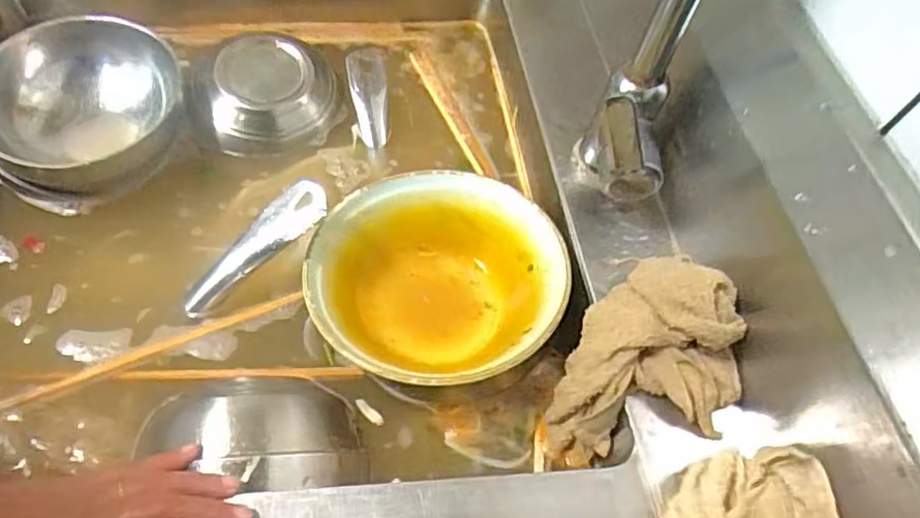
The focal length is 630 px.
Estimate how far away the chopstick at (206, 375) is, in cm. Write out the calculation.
Edge pixels: (6, 377), (363, 372)
True size ≈ 26.8 cm
Size in pixels = √((363 - 6)² + (377 - 372)²) = 357 px
Distance from the camera = focal length · true size / size in pixels = 630 · 26.8 / 357 = 47.3 cm
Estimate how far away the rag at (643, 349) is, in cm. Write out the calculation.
Edge pixels: (724, 272), (549, 464)
True size ≈ 17.5 cm
Size in pixels = √((724 - 549)² + (464 - 272)²) = 260 px
Distance from the camera = focal length · true size / size in pixels = 630 · 17.5 / 260 = 42.4 cm
